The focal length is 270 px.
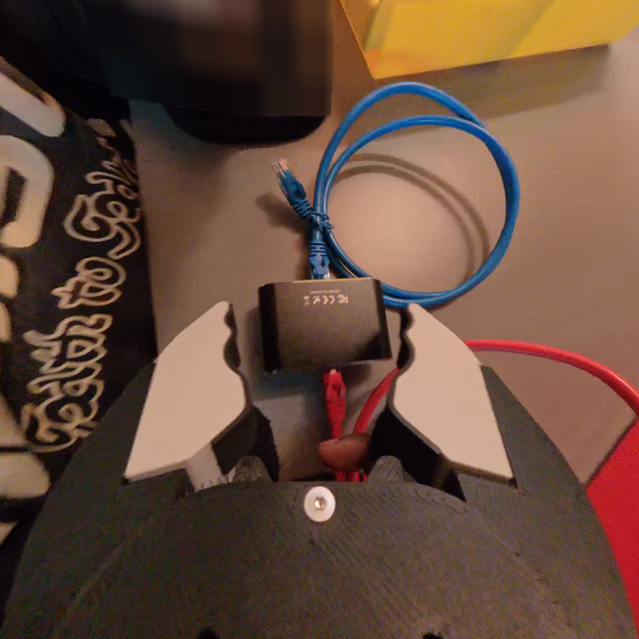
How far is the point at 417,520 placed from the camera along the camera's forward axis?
0.05 m

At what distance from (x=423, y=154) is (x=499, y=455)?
0.23 metres

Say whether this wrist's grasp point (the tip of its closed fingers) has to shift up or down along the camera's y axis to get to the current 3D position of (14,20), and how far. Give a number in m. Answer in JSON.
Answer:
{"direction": "up", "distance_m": 0.160}

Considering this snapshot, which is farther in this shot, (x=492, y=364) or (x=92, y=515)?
(x=492, y=364)

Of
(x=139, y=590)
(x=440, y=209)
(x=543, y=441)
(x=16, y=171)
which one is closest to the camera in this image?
(x=139, y=590)

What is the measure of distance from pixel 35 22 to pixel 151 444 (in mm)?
250

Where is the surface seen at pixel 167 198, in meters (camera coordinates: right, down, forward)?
(-0.103, -0.082, 0.182)

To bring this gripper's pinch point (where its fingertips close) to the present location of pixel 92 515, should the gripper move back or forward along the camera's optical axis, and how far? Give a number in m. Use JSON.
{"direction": "back", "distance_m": 0.093}

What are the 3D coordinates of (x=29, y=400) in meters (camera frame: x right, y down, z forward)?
(-0.150, 0.042, 0.139)

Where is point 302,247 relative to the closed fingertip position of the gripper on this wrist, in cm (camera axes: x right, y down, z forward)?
(-1.2, -4.3, 4.4)

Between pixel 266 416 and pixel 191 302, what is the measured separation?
87 millimetres

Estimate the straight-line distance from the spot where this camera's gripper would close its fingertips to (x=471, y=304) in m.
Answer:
0.12

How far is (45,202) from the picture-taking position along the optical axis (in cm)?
15.1

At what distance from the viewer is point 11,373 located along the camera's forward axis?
0.14 m

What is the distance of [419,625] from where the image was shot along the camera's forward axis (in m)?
0.04

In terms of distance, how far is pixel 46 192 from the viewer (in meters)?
0.15

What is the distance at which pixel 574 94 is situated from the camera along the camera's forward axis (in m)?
0.25

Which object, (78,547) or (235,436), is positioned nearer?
(78,547)

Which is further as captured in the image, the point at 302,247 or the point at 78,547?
the point at 302,247

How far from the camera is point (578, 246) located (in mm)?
219

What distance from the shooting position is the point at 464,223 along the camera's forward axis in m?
0.21

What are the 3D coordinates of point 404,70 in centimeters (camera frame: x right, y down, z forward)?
(6.9, -20.2, 21.7)

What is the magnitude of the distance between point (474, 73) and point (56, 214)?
0.34m

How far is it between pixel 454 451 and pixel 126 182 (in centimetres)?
22.2

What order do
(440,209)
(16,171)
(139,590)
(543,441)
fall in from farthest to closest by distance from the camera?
(440,209) > (16,171) > (543,441) > (139,590)

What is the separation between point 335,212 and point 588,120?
259 millimetres

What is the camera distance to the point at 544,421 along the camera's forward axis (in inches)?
7.46
